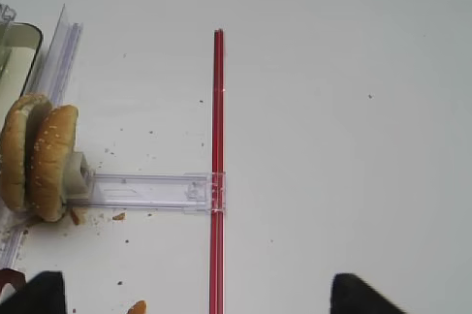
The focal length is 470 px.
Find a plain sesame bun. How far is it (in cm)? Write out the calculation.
Location: (53, 148)
Edges: (43, 219), (59, 107)
Span in the image = sqrt((59 - 43)**2 + (219 - 107)**2) = 113 px
Actual span ~ 8.5 cm
Depth = focal length * actual span / span in the image = 470 * 8.5 / 113 = 35.4 cm
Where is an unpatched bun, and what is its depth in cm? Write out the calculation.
Location: (27, 112)
Edges: (6, 204), (32, 94)
Span in the image = sqrt((32 - 6)**2 + (204 - 94)**2) = 113 px
Actual span ~ 8.4 cm
Depth = focal length * actual span / span in the image = 470 * 8.4 / 113 = 34.9 cm
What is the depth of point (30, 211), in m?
0.398
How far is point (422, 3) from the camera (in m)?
0.581
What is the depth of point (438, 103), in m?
0.479
